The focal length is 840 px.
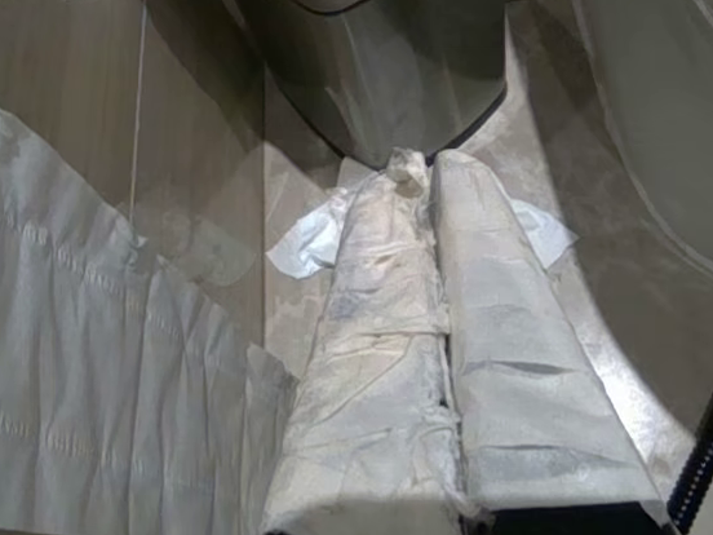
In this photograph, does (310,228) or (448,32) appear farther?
(310,228)

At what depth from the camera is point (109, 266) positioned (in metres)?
0.27

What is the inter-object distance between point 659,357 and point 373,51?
0.35 meters

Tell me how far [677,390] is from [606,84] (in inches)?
11.11

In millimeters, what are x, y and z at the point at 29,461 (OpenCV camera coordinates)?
(-84, 50, 217)

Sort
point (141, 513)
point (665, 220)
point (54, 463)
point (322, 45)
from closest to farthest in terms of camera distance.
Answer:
point (54, 463) → point (141, 513) → point (322, 45) → point (665, 220)

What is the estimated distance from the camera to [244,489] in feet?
1.25

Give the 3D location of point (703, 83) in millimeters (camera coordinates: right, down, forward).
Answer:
(233, -124, 560)

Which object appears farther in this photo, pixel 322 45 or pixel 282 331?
pixel 282 331

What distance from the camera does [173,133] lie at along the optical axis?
0.61 m

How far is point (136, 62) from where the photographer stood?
1.840 feet

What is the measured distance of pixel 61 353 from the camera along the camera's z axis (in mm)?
238

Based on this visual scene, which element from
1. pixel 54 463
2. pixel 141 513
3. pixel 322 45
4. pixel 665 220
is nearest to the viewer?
pixel 54 463

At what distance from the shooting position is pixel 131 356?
284 millimetres

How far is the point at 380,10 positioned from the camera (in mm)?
569

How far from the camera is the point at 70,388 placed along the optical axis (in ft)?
0.79

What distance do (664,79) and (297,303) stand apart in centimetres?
37.4

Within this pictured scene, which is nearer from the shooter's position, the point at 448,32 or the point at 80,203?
the point at 80,203

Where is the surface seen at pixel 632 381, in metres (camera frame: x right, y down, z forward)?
(0.228, 0.094, 0.701)

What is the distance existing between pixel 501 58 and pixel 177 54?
0.29m

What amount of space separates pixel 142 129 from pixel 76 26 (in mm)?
96

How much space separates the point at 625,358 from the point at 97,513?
0.55 meters

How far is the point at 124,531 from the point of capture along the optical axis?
265 millimetres
